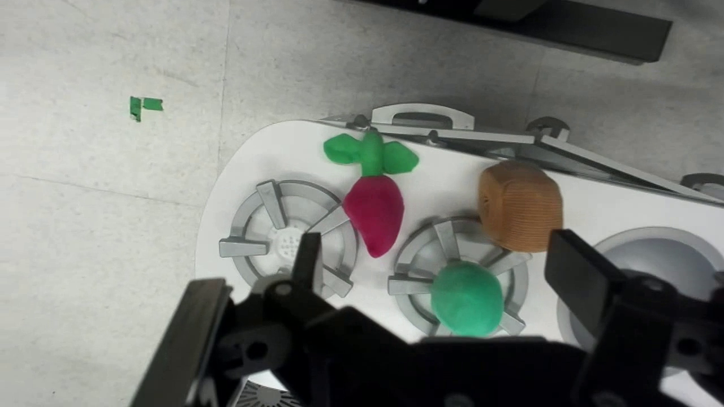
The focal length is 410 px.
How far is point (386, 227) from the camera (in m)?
0.37
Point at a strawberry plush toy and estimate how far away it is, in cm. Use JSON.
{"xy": [375, 211], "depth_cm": 37.0}
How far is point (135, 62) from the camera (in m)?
0.86
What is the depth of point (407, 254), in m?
0.41
